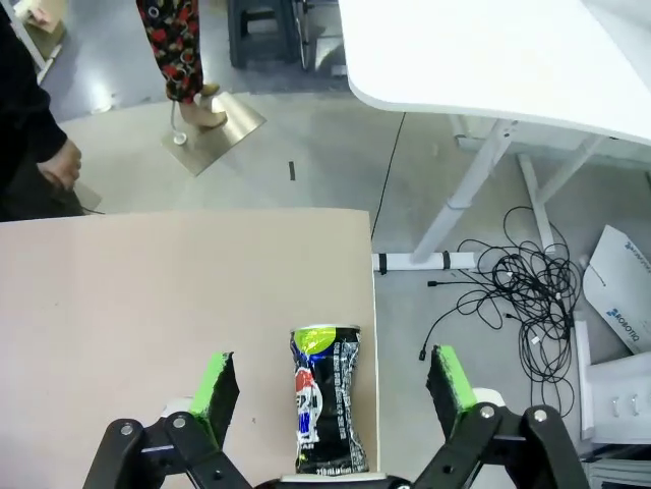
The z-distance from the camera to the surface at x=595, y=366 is 972 millimetres.
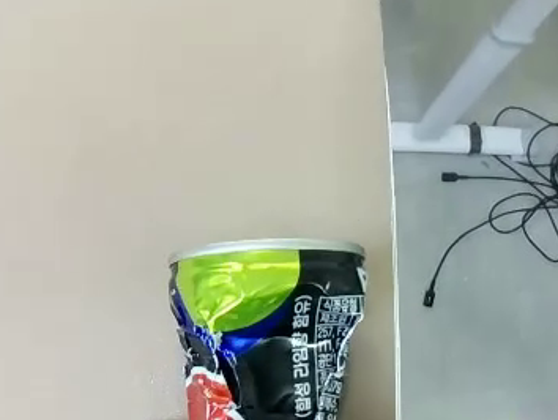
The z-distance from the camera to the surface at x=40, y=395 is 165 millimetres.
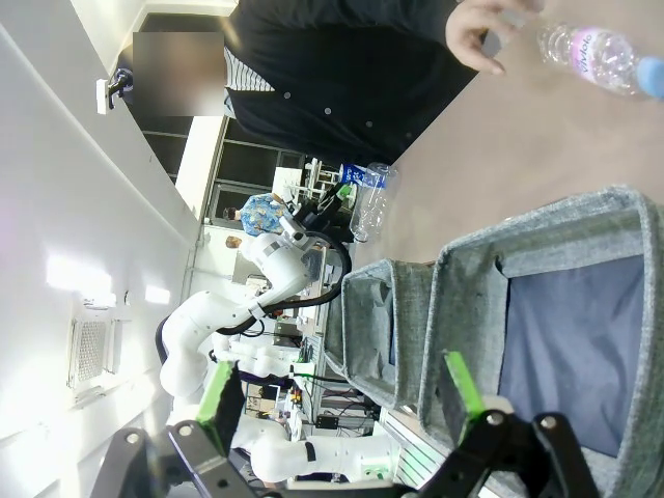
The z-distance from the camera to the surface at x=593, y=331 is 263 millimetres.
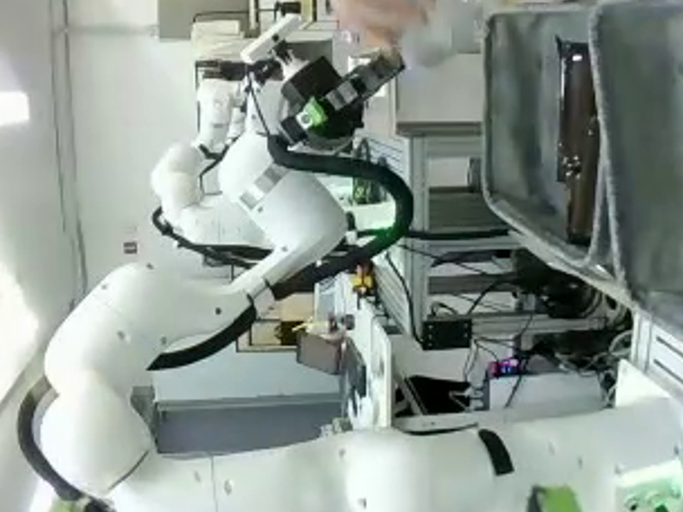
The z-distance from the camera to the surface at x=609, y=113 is 540 millimetres.
